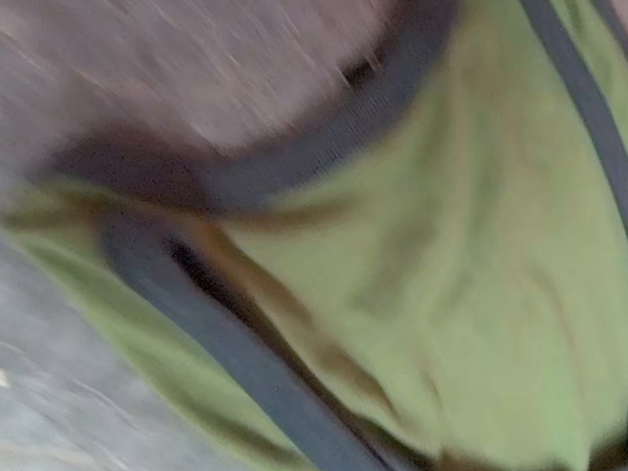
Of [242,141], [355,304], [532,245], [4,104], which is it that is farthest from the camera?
[532,245]

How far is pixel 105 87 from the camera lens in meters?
0.159

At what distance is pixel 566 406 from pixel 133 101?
217mm

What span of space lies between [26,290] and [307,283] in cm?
8.0

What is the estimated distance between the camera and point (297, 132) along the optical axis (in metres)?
0.178

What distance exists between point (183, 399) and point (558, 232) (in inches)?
6.44

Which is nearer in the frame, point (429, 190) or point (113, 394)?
point (113, 394)

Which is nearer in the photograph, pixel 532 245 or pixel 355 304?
pixel 355 304

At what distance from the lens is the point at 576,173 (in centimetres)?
22.2

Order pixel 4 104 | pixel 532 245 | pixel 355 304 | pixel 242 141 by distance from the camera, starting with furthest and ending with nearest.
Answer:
pixel 532 245 → pixel 355 304 → pixel 242 141 → pixel 4 104

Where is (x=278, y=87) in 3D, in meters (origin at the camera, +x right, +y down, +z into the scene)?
(-0.010, -0.046, 0.174)

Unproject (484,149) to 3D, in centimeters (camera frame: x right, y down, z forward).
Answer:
(7.0, -3.3, 20.4)

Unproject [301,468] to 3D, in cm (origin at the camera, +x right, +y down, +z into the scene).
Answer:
(-0.3, 7.6, 19.3)

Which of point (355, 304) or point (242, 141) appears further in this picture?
point (355, 304)

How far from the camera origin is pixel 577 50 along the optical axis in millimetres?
214

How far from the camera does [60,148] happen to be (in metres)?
0.157

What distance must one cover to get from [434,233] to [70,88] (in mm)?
127

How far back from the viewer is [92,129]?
6.27 inches

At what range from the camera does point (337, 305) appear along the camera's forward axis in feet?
0.625

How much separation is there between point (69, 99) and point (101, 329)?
6.2 cm

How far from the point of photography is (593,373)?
0.789 feet

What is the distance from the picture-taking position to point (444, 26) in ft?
0.624

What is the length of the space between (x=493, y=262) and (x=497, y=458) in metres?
0.081
